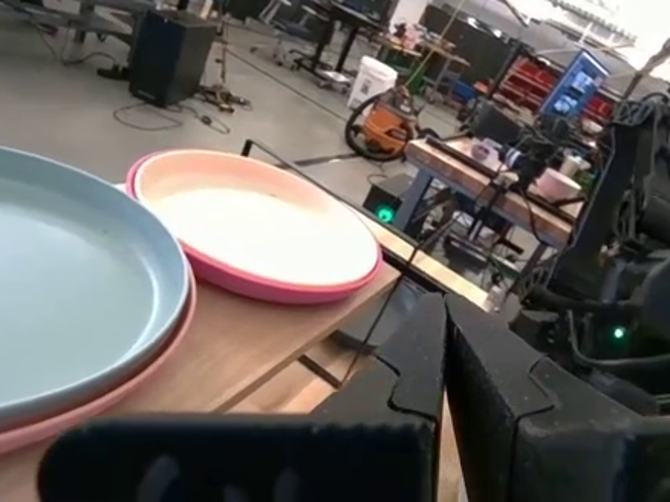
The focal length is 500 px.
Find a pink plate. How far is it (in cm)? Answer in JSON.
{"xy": [260, 227], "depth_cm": 39.7}
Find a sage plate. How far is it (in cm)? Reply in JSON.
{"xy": [17, 303], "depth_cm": 21.2}
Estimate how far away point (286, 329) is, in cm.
32.0
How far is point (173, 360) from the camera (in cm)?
25.4
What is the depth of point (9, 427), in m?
0.157
